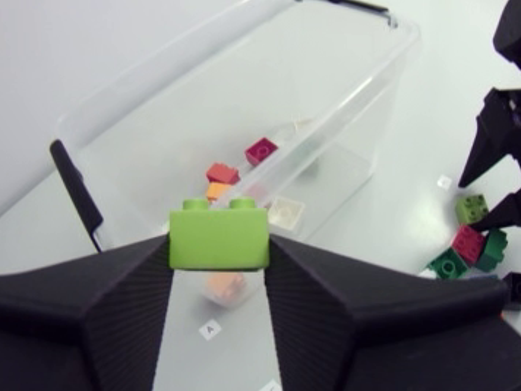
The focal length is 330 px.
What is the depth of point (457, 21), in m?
0.500
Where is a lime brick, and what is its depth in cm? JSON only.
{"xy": [220, 233], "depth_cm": 10.1}
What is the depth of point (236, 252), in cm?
9.9
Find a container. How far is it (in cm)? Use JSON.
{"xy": [147, 81], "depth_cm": 29.6}
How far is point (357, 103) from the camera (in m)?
0.189
